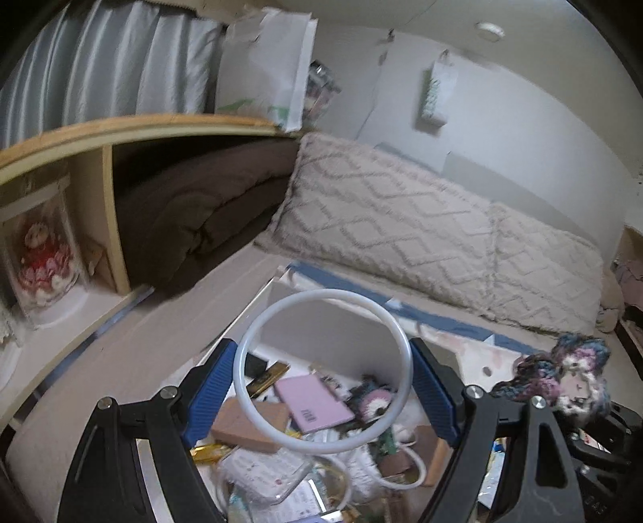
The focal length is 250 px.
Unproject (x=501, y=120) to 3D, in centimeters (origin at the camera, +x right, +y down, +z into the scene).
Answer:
(84.1, -71.4, 72.9)

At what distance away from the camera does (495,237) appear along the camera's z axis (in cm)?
64.5

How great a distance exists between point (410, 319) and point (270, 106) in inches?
25.05

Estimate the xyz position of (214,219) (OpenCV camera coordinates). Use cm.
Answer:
(-18.2, -9.9, 39.6)

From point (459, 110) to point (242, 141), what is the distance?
948mm

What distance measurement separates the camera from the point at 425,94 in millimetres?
805

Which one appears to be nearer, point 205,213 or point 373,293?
point 205,213

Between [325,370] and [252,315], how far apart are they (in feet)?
0.456

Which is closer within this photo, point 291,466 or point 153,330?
point 291,466

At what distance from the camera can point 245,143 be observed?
52.9 centimetres

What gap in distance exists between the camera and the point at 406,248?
1.961 ft

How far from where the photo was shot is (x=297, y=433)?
22.1 centimetres

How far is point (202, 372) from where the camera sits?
0.083m

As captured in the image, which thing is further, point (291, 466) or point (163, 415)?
point (291, 466)

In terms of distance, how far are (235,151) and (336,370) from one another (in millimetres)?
486

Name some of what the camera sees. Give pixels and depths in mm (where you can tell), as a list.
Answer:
- pink case (311, 407): 254 mm
- white plastic ring (395, 338)
- brown block (247, 425)
- brown blanket (192, 217): 341 mm
- white box (334, 321): 301 mm
- clear case (39, 256)

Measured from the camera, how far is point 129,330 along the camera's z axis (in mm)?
302

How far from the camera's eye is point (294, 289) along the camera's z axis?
0.297 meters
